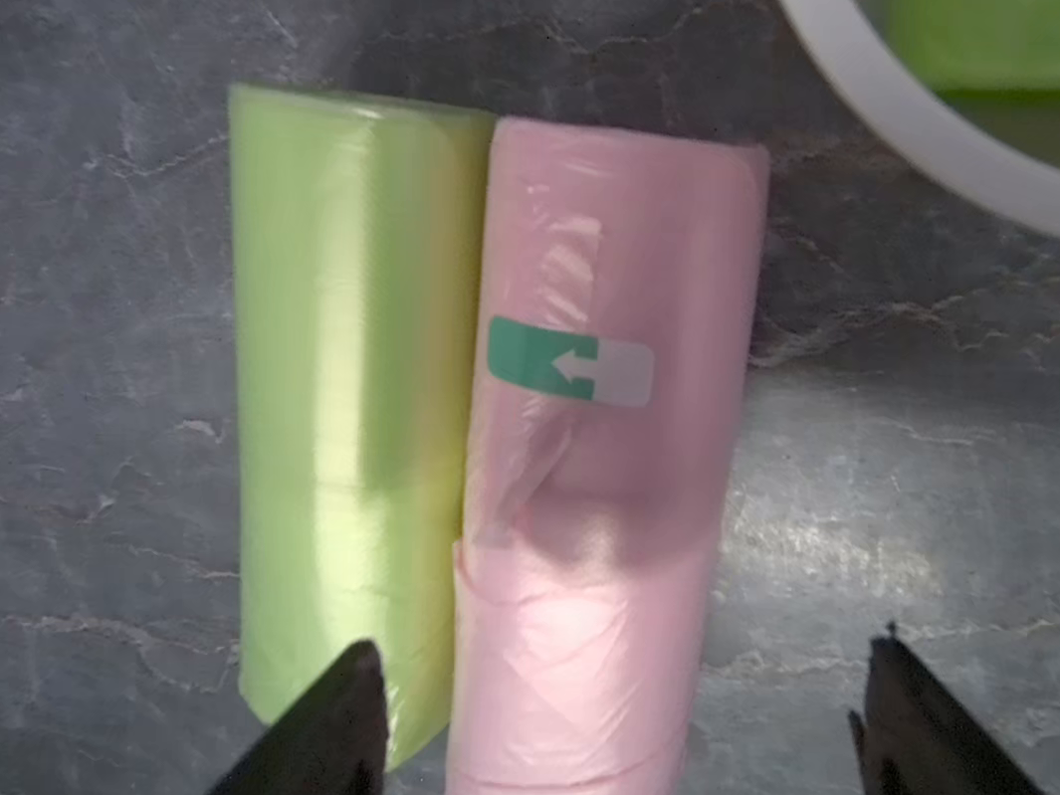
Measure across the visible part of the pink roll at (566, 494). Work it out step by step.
True size ≈ 4.5 cm
Edge pixels: (466, 485), (722, 509)
Apparent size = √((722 - 466)² + (509 - 485)²) = 257 px
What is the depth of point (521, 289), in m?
0.111
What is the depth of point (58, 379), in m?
0.186
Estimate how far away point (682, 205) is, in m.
0.103
